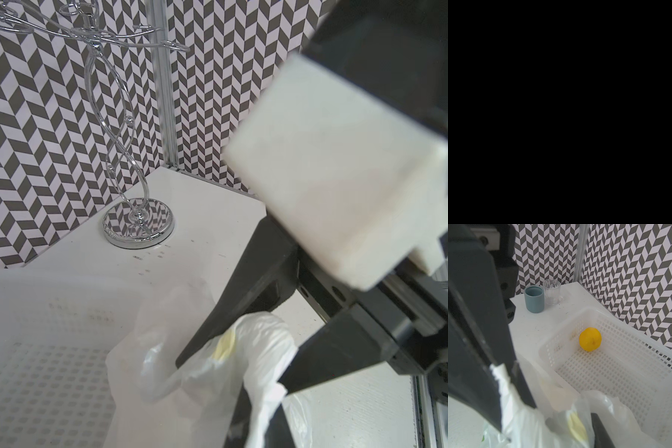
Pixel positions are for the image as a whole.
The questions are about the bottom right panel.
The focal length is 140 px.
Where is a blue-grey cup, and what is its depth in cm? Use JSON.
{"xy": [534, 299], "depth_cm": 54.4}
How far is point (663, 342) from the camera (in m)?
0.480
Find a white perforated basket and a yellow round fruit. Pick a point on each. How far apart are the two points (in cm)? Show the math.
White perforated basket: at (621, 375), depth ≈ 45.2 cm
Yellow round fruit: at (590, 339), depth ≈ 44.7 cm
Difference across the image ≈ 14.8 cm
Depth difference = 45.2 - 44.7 = 0.5 cm
Straight-line distance = √(difference across the image² + depth difference²) = √(14.8² + 0.5²) = 14.8 cm
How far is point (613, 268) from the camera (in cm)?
56.3
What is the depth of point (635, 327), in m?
0.557
